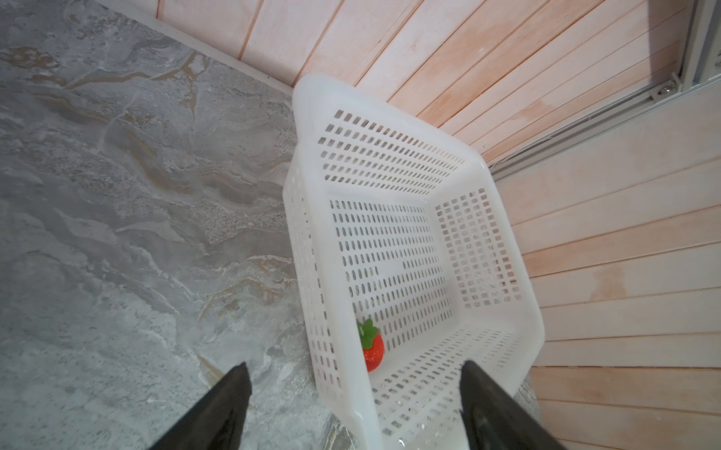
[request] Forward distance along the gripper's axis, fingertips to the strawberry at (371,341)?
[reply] approx. 0.112 metres
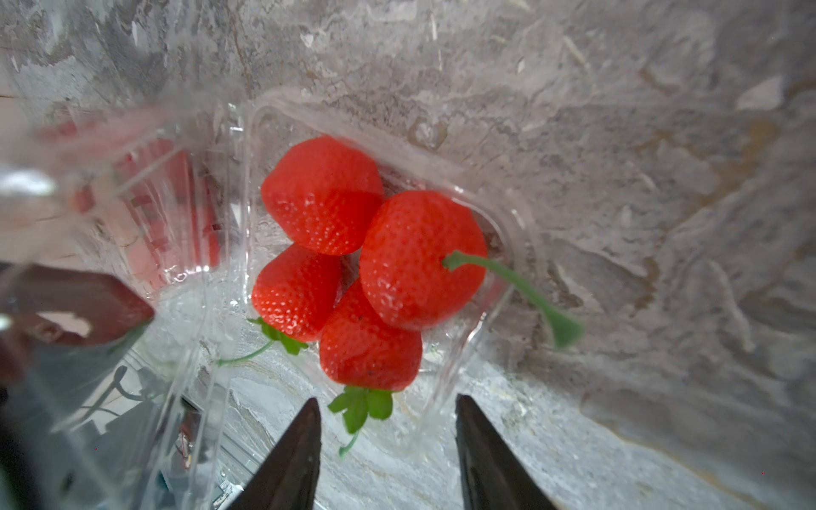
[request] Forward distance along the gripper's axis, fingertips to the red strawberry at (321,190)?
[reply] approx. 0.028 metres
